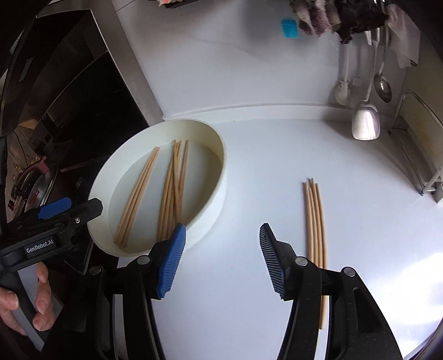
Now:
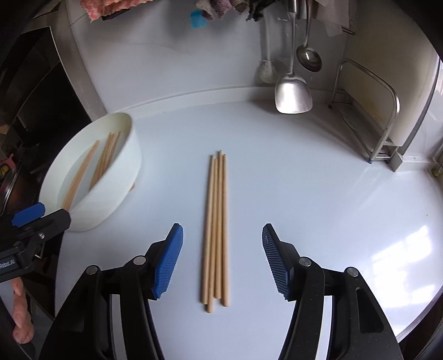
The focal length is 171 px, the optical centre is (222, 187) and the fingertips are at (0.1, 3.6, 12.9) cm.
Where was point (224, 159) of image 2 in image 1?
[317, 188]
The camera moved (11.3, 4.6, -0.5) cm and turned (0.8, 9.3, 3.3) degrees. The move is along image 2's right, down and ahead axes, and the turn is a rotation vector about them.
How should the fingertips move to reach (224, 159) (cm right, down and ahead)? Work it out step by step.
In image 1: (317, 188)
Lens distortion: too large to triangulate
Depth ≈ 28.9 cm
Right of the camera ≈ 0.4 cm
Down from the camera ≈ -4.9 cm
From the fingertips = (right, down, depth) − fingertips = (0.4, -4.9, 28.9) − (0.1, 3.6, 12.9) = (0.3, -8.5, 16.0) cm
Between the fingers? no
